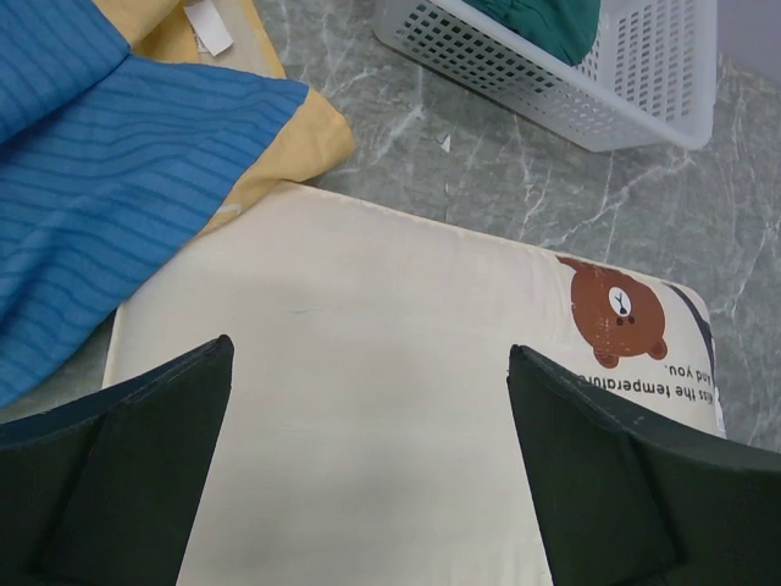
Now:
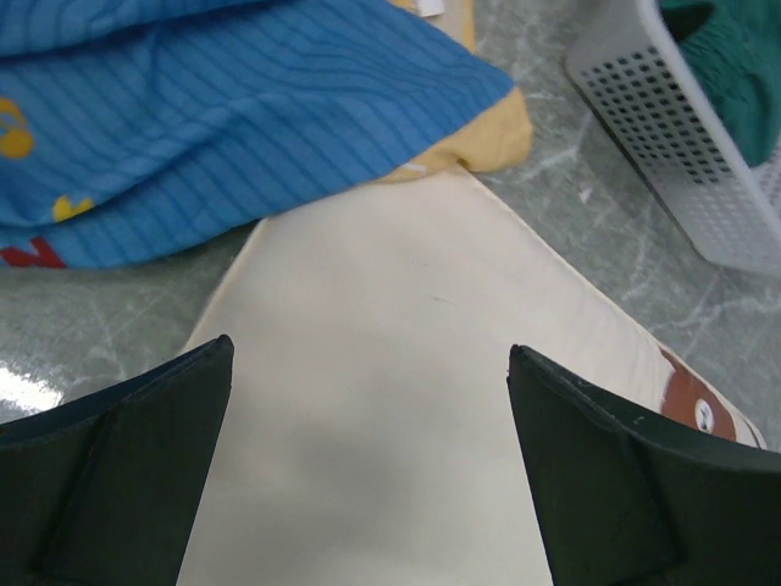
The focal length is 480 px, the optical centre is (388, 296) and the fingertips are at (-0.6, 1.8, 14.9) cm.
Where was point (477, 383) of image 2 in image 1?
[369, 369]
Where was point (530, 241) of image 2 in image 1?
[382, 218]
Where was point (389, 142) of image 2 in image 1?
[193, 197]
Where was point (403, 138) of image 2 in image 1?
[204, 189]
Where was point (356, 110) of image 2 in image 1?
[152, 183]
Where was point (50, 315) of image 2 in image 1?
out of view
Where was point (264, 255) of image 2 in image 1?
[130, 336]
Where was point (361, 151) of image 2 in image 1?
[172, 217]
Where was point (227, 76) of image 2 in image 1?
[49, 192]
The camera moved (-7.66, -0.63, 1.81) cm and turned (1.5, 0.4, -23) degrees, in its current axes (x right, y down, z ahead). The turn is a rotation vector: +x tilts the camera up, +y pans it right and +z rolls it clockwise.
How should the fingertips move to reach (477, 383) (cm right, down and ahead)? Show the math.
Same point in image 1: (369, 369)
Lens distortion: small
With the camera's turn undone = (369, 369) rotated by (-1.5, -0.4, 23) degrees = (336, 368)
Shift in x = 336 - 477 = -141 px
Pixels from centre = 336 - 388 = -52 px
Depth = (focal length · move right - pixels from centre · move ahead) / shift = (480 · (-7.66) - (-52) · 1.81) / (-141) = (-3676.8 - (-94.12)) / (-141) = -3582.68 / (-141) = 25.4 cm
Right of the camera = (x - centre x) · depth / focal length = (477 - 388) · 25.4 / 480 = 4.7 cm
Down from the camera = (y - centre y) · depth / focal length = (383 - 296) · 25.4 / 480 = 4.6 cm
From the fingertips = (right, down, depth) - fingertips = (4.7, 4.6, 25.4) - (-0.6, 1.8, 14.9) = (5.3, 2.8, 10.5) cm
Would the fingertips close on that exact spot? no
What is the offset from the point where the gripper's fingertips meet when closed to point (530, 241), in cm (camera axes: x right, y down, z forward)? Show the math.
Same point in image 1: (382, 218)
Lens distortion: small
With the camera's turn undone = (382, 218) rotated by (-1.5, -0.4, 23) degrees = (407, 234)
Shift in x = 407 - 530 = -123 px
Pixels from centre = 407 - 388 = 19 px
Depth = (focal length · move right - pixels from centre · move ahead) / shift = (480 · (-7.66) - 19 · 1.81) / (-123) = (-3676.8 - 34.39) / (-123) = -3711.19 / (-123) = 30.2 cm
Right of the camera = (x - centre x) · depth / focal length = (530 - 388) · 30.2 / 480 = 8.9 cm
Down from the camera = (y - centre y) · depth / focal length = (241 - 296) · 30.2 / 480 = -3.5 cm
From the fingertips = (right, down, depth) - fingertips = (8.9, -3.5, 30.2) - (-0.6, 1.8, 14.9) = (9.5, -5.3, 15.3) cm
Would the fingertips close on that exact spot? no
